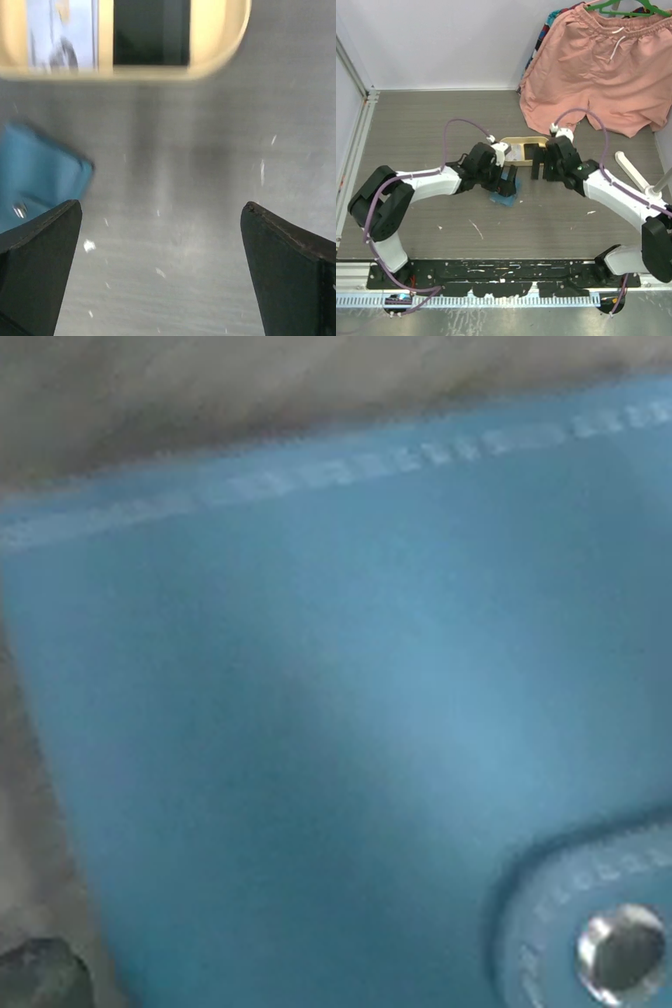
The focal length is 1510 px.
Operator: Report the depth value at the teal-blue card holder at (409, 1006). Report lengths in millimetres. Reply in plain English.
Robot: The teal-blue card holder at (409, 1006) sits 139 mm from the camera.
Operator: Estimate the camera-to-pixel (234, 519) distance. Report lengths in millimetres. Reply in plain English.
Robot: In camera coordinates, pixel (234, 519) has a depth of 135 mm.
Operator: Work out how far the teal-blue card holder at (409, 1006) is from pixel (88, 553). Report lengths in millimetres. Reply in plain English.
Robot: The Euclidean distance from the teal-blue card holder at (409, 1006) to pixel (88, 553) measures 49 mm.
